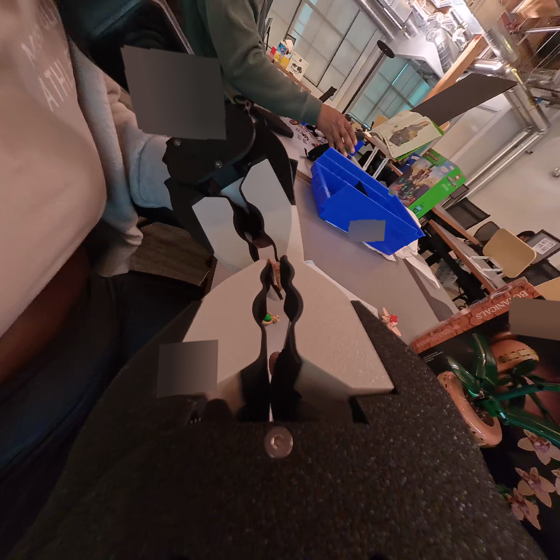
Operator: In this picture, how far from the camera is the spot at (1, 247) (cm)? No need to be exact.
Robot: approximately 12 cm
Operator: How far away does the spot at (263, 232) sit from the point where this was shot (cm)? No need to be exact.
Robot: approximately 16 cm
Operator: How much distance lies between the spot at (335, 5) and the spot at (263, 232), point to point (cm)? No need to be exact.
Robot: approximately 758 cm
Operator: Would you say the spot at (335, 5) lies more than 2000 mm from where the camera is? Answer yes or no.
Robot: yes
